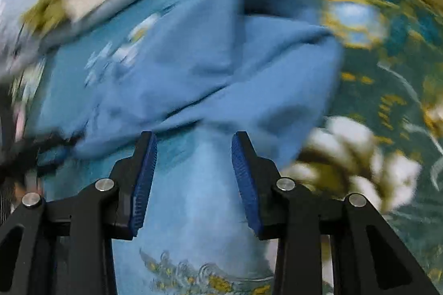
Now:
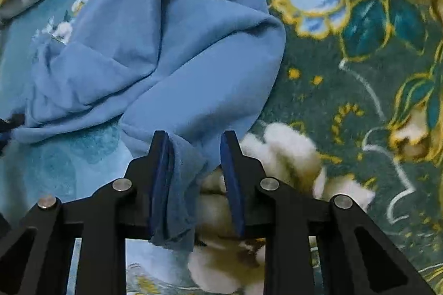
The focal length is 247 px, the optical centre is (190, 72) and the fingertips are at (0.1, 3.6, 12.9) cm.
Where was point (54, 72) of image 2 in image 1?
[124, 89]
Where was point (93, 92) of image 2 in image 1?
[170, 104]
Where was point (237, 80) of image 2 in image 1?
[303, 83]
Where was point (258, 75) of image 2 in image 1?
[321, 77]
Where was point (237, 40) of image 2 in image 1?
[303, 51]
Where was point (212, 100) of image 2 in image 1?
[283, 101]
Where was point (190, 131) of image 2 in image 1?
[267, 128]
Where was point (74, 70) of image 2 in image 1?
[148, 85]
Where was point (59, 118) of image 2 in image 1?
[130, 131]
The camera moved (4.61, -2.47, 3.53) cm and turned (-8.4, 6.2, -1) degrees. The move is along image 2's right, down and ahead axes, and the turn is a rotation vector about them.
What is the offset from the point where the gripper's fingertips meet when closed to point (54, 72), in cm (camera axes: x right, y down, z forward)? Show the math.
Match in image 1: (124, 89)
Lens distortion: too large to triangulate
Depth by eye ~ 26.7 cm
Right of the camera ~ -16.6 cm
Down from the camera ~ 0.0 cm
From the fingertips = (right, down, depth) - fingertips = (-16.6, 0.0, 26.7) - (0.1, 3.6, 12.9) = (-16.7, -3.6, 13.8) cm
Between the fingers? no
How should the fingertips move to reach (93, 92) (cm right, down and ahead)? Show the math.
Match in image 1: (170, 104)
Lens distortion: too large to triangulate
Depth by eye ~ 23.9 cm
Right of the camera ~ -10.0 cm
Down from the camera ~ 2.1 cm
From the fingertips = (right, down, depth) - fingertips = (-10.0, 2.1, 23.9) - (0.1, 3.6, 12.9) = (-10.1, -1.5, 11.0) cm
Between the fingers? no
